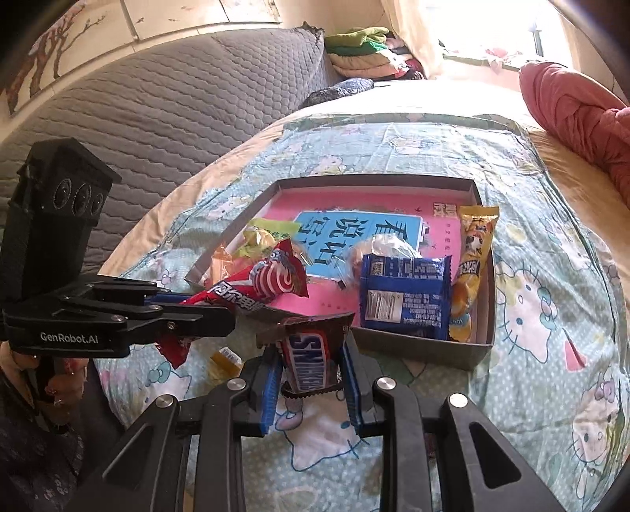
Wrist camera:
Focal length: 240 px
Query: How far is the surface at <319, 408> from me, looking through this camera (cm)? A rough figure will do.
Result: The camera is 15 cm from the surface at <319, 408>.
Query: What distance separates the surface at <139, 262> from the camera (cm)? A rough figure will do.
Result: Looks like 38 cm.
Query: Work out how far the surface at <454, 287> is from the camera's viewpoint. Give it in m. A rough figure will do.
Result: Around 0.15 m.
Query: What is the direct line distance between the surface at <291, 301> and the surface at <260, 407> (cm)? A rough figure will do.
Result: roughly 16 cm
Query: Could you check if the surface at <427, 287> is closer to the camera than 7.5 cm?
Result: nope
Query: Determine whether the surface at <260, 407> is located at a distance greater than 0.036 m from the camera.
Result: yep
